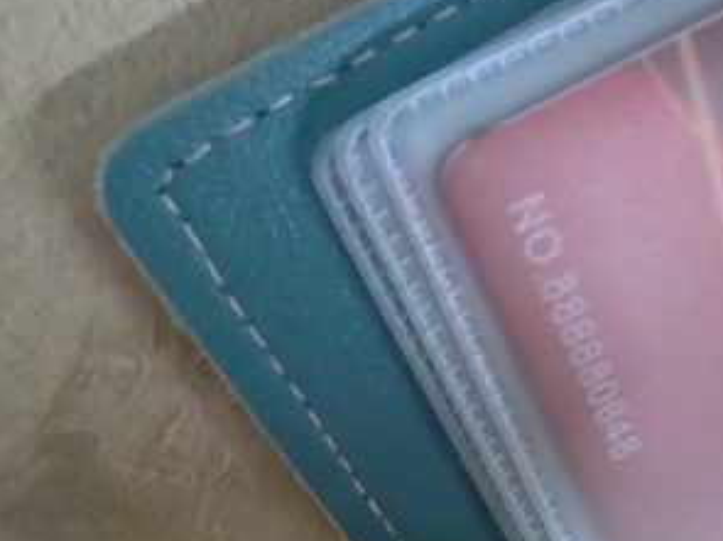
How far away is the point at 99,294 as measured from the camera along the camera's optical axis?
0.227 ft

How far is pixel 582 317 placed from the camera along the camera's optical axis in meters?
0.071

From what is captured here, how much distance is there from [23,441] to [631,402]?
0.046 metres

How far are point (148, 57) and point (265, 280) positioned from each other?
0.054 feet

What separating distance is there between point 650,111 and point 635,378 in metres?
0.022

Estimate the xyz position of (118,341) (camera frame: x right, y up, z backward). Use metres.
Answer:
(-0.017, -0.005, -0.071)

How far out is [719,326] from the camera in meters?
0.075

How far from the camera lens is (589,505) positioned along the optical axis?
80 mm

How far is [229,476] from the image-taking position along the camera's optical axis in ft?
0.258

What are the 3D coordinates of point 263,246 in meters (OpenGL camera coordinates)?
(-0.006, 0.002, -0.066)

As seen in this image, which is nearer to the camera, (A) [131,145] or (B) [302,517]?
(A) [131,145]

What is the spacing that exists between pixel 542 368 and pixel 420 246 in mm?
15

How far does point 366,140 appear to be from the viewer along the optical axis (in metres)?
0.063

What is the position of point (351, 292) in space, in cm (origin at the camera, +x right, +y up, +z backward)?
(0.0, -0.2, -6.8)

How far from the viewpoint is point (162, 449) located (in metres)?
0.075

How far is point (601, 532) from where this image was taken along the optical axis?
0.082m

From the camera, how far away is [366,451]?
0.247 feet
